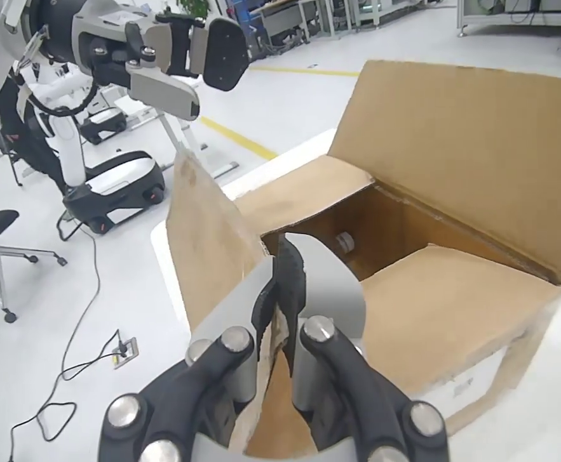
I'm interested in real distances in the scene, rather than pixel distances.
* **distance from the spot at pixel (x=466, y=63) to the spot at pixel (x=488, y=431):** 3089 mm
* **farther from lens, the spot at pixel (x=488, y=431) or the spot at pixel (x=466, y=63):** the spot at pixel (x=466, y=63)
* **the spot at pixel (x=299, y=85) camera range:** 3515 mm
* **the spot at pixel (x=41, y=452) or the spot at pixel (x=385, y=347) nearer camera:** the spot at pixel (x=385, y=347)
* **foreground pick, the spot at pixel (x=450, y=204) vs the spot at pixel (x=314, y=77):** the spot at pixel (x=450, y=204)
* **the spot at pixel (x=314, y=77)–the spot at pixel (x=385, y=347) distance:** 3814 mm
